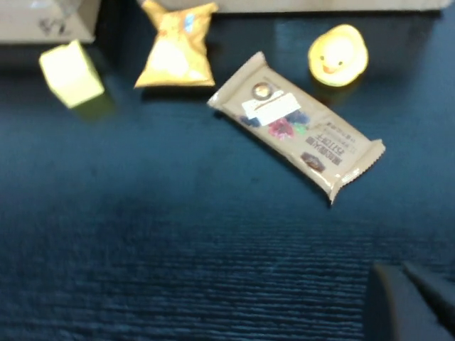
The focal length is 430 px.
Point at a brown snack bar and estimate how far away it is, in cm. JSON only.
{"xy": [296, 124], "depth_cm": 34.8}
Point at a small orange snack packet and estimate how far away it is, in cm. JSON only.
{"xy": [178, 62], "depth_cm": 37.3}
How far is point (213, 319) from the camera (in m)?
0.321
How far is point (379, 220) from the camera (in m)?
0.332
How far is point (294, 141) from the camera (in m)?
0.342
